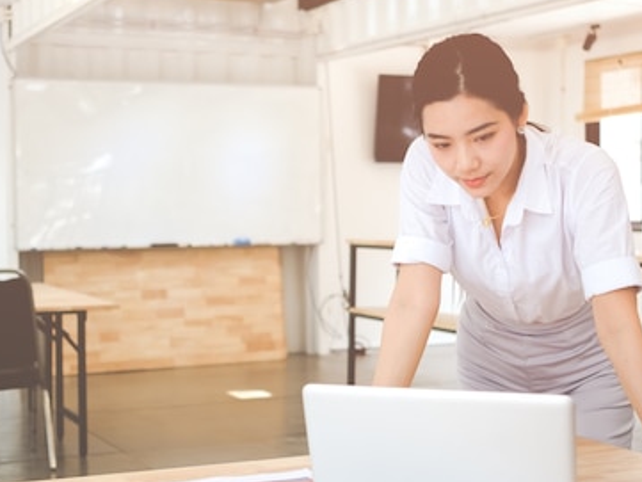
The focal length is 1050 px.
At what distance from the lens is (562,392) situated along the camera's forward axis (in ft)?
7.19

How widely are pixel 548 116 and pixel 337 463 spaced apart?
362 inches

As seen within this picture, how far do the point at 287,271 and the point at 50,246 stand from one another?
2216mm

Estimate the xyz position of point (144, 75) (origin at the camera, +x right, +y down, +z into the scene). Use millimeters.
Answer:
(-1445, -1358, 8570)

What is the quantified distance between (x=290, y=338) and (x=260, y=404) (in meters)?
2.42

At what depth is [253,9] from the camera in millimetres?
8953

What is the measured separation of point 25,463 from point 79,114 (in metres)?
3.55

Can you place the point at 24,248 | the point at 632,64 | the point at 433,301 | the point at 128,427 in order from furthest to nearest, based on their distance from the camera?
the point at 632,64 → the point at 24,248 → the point at 128,427 → the point at 433,301

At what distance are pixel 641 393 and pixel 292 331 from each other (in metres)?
7.52

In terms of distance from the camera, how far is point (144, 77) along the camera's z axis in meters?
8.57

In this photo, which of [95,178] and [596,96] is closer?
[95,178]

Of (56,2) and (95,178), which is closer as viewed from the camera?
(56,2)

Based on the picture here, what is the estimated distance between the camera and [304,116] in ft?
29.4

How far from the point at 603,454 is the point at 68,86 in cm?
671

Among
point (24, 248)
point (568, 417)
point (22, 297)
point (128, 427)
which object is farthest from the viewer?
point (24, 248)

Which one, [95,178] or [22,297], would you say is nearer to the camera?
[22,297]

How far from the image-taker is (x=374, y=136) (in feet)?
31.2

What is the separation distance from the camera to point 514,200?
6.46 ft

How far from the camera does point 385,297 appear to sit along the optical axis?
9601mm

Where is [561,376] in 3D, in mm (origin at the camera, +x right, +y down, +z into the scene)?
(492, 278, 2198)

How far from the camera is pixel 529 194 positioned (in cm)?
196

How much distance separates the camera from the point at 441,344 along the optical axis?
974 cm

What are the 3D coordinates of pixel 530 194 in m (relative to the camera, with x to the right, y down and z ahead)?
(0.38, -0.08, 1.95)
